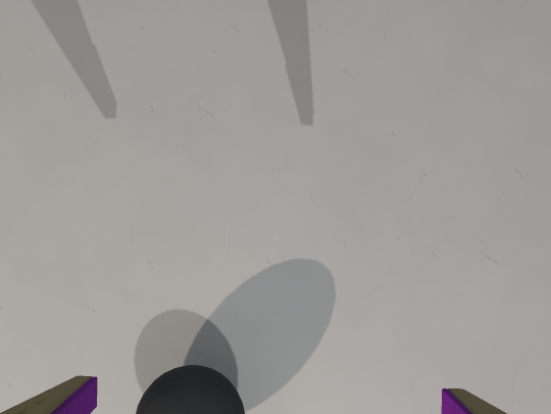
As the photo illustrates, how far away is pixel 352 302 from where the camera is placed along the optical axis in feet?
0.91

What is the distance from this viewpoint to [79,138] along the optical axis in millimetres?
282

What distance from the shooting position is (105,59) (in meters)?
0.28

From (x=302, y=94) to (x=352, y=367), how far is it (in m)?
0.16

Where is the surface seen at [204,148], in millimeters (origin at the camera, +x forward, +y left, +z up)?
(281, 41, 33)

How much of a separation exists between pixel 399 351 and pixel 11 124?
0.26 m

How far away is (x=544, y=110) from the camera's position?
27.9 centimetres

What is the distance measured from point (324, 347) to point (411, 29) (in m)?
0.19

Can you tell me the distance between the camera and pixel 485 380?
27.7 cm

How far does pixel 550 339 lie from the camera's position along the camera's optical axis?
277 mm

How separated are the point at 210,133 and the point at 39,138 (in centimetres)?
10.0

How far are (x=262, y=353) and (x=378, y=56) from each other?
181 millimetres

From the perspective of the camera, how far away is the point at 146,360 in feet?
0.92

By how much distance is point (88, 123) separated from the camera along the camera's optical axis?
0.924ft

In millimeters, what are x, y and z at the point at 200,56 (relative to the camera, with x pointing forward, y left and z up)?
(282, 43, 86)

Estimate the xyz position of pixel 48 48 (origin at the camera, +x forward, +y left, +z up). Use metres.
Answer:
(0.283, 0.131, 0.091)

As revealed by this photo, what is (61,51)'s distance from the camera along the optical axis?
0.927 feet
